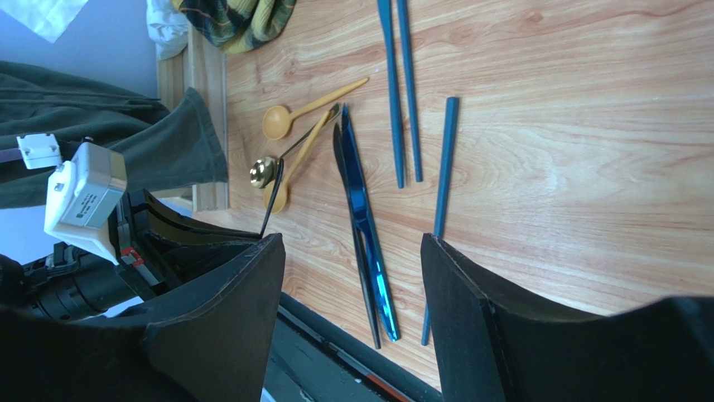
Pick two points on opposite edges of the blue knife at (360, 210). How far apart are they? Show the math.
True size ≈ 19.9 cm
Opposite edges: (341, 126), (391, 340)
Size in pixels = √((391 - 341)² + (340 - 126)²) = 220 px
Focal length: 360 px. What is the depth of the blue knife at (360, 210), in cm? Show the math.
Depth = focal length · true size / size in pixels = 360 · 19.9 / 220 = 32.6 cm
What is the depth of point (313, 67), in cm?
38.4
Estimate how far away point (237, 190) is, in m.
0.56
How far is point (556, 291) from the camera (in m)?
0.20
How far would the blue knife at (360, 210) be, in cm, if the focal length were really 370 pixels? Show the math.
Depth = focal length · true size / size in pixels = 370 · 19.9 / 220 = 33.5 cm
